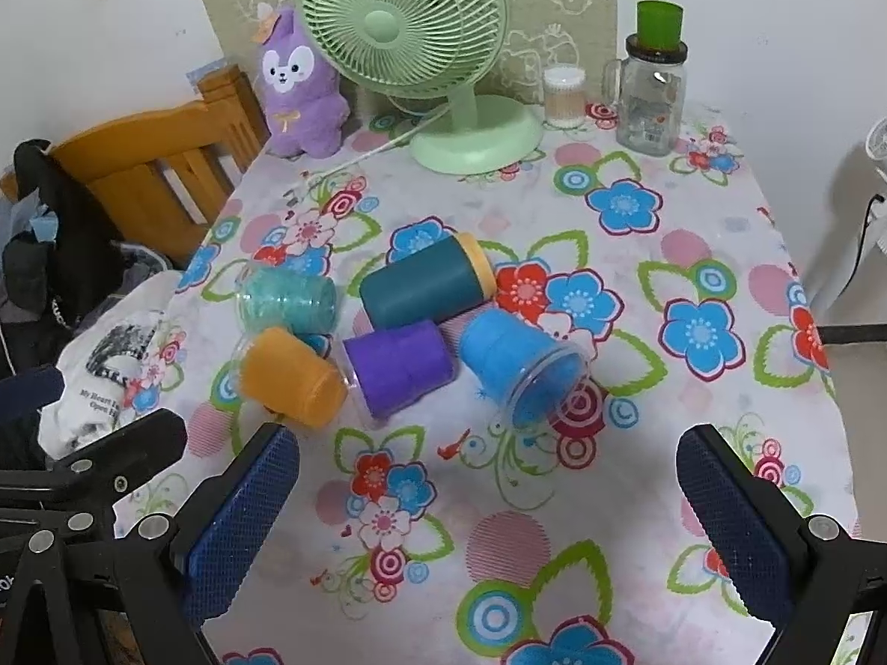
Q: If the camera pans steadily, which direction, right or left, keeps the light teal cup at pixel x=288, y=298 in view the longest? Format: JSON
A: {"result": "left"}
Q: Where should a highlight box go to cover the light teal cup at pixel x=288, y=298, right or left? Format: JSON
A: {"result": "left"}
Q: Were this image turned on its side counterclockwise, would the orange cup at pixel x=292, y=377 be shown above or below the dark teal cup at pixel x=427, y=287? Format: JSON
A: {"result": "below"}
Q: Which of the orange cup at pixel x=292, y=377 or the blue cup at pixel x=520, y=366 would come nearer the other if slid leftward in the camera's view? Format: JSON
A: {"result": "the blue cup"}
